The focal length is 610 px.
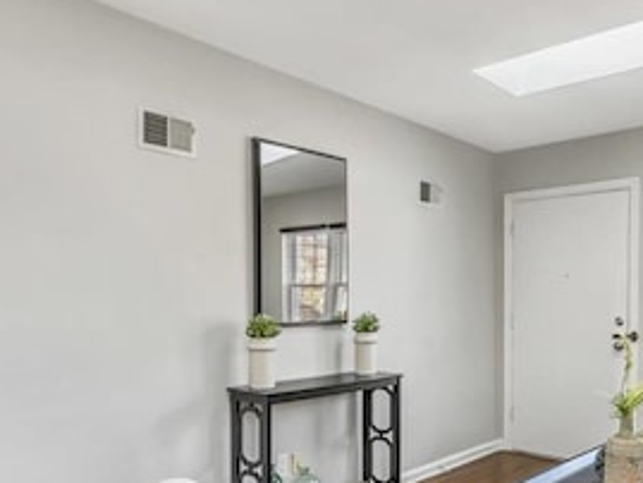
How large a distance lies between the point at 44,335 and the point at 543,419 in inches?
143

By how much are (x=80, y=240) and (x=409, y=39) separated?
68.7 inches

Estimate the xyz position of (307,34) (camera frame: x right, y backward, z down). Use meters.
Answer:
(-0.05, -2.99, -0.95)

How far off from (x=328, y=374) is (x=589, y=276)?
2.14 m

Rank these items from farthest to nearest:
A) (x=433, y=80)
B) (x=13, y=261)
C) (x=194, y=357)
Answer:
(x=433, y=80) > (x=194, y=357) > (x=13, y=261)

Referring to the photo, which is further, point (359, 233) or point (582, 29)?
point (359, 233)

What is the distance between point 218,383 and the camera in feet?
9.94

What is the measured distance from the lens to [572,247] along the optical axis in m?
4.45

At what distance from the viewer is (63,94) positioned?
265cm

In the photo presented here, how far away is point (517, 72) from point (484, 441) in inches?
109

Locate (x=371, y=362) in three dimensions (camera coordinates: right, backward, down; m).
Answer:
(0.32, -3.58, 0.74)

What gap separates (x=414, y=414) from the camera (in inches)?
160

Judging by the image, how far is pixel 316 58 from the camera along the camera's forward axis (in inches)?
129

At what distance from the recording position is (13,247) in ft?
8.03

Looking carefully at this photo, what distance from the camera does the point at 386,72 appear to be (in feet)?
11.3

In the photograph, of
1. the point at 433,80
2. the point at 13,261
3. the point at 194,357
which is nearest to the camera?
the point at 13,261

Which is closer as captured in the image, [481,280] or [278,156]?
[278,156]

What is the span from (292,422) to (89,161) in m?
1.69

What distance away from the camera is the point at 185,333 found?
9.61ft

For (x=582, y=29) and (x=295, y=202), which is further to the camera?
(x=295, y=202)

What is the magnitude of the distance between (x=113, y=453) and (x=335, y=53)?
216cm

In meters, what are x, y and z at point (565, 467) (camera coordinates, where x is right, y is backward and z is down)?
(1.05, -2.44, 0.97)

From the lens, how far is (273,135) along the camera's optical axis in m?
3.41
